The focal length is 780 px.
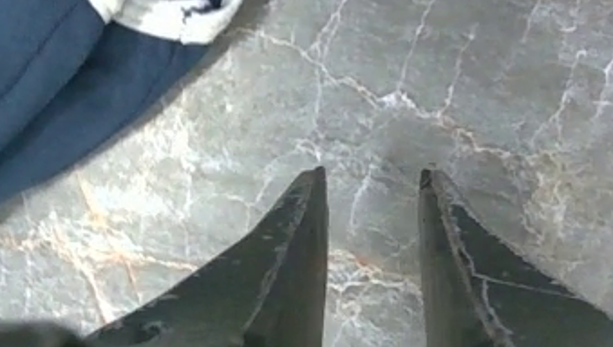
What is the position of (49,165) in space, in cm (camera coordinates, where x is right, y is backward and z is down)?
(-5.8, -18.5, -0.2)

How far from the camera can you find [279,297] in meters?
0.093

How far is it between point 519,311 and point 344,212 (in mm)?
102

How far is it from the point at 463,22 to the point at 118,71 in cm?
7.8

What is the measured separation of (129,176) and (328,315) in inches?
2.25

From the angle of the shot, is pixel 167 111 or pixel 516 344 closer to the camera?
pixel 516 344

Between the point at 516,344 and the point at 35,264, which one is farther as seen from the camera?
the point at 35,264

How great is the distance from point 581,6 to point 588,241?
53 millimetres

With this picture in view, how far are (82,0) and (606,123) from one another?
0.115 metres

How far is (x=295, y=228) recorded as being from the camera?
0.370ft

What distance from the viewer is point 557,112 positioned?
170 millimetres

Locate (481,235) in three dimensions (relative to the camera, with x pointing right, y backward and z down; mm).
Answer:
(24, -107, 8)

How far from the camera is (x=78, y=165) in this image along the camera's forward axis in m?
0.192

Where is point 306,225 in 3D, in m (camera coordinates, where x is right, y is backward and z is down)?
(0.000, -0.124, 0.008)

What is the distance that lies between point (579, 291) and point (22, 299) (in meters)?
0.132

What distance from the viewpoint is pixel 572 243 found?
0.173 meters

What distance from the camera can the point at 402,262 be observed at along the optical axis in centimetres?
18.0

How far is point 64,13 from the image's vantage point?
0.536ft

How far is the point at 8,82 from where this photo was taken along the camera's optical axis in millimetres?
169

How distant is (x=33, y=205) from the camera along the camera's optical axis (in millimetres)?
195
